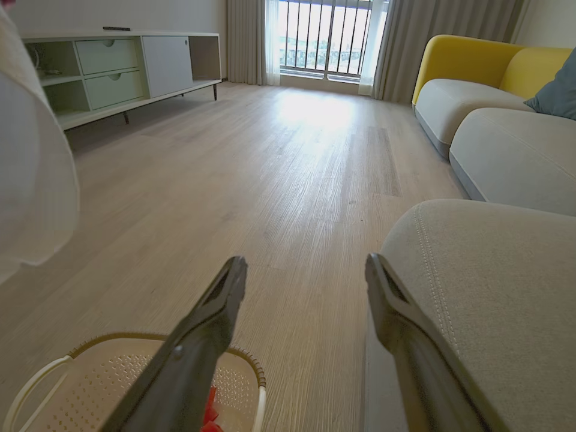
is the spot at pixel (293, 299) closer than 100 centimetres to the camera
(A) No (B) Yes
B
is the spot at pixel (359, 152) closer than 300 centimetres to the camera
(A) Yes (B) No
A
is the spot at pixel (484, 158) closer than 300 centimetres to the camera
(A) Yes (B) No
A
is the spot at pixel (326, 31) closer than 500 centimetres to the camera
(A) No (B) Yes
B
is the spot at pixel (498, 360) closer than 40 centimetres to the camera
(A) No (B) Yes
B
